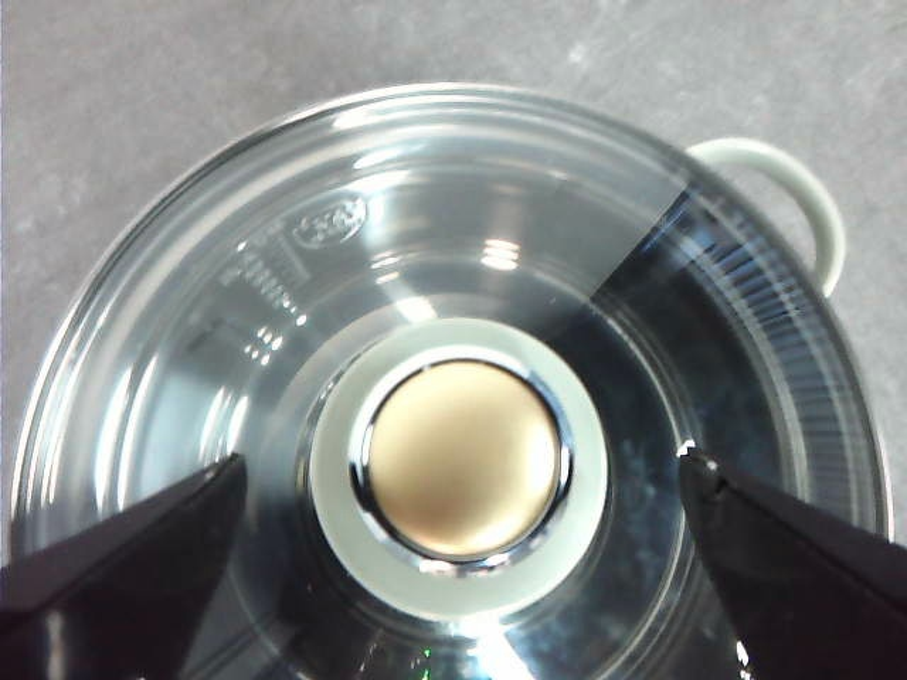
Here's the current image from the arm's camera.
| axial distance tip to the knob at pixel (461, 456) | 0.8 centimetres |
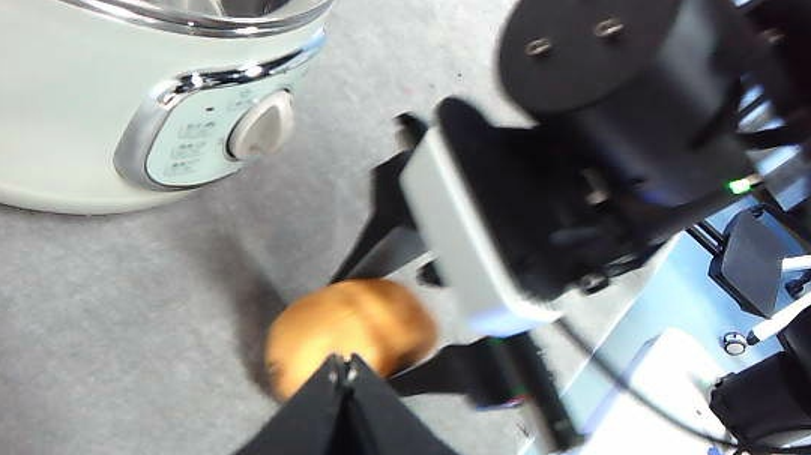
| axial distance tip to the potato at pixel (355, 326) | 16.4 centimetres |
